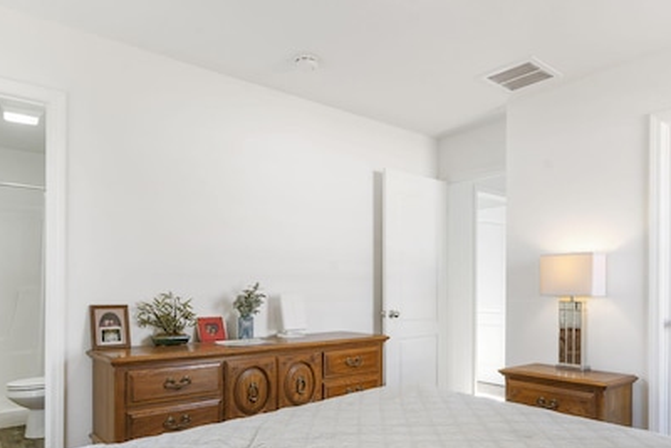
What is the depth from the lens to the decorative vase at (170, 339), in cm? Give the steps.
Opposite edges: (150, 339), (189, 339)
Actual size across the line of sight ≈ 22.2 cm
Size in the image = 189 − 150 = 39 px
Focal length ≈ 500 px
Distance from the camera = focal length × actual size ÷ size in the image = 500 × 22.2 ÷ 39 = 284.6 cm
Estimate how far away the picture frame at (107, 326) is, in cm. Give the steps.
Opposite edges: (109, 304), (109, 348)
Actual size across the line of sight ≈ 24.5 cm
Size in the image = 348 − 304 = 44 px
Distance from the camera = focal length × actual size ÷ size in the image = 500 × 24.5 ÷ 44 = 278.4 cm
